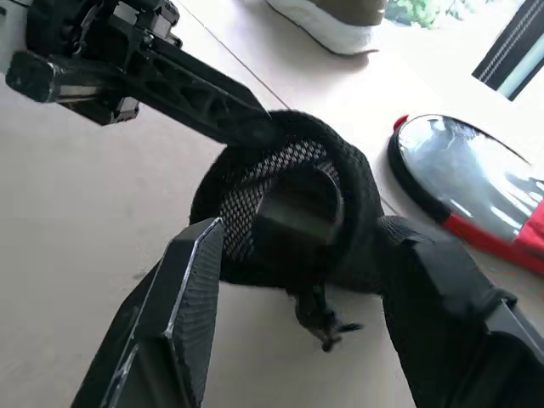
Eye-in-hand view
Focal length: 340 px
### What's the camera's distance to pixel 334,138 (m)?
About 0.141 m.

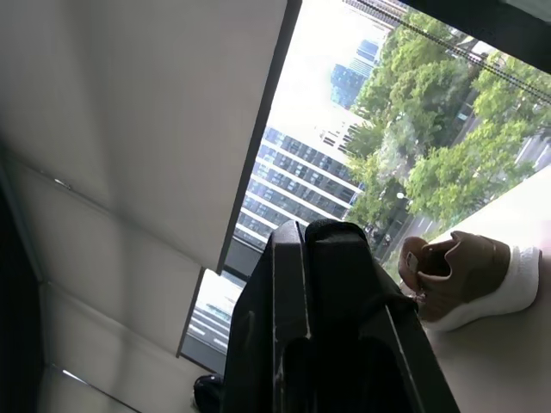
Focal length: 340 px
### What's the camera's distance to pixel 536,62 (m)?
About 0.511 m.

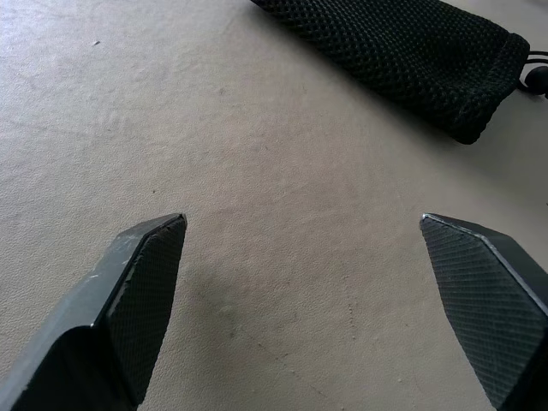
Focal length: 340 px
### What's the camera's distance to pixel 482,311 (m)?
About 0.071 m.

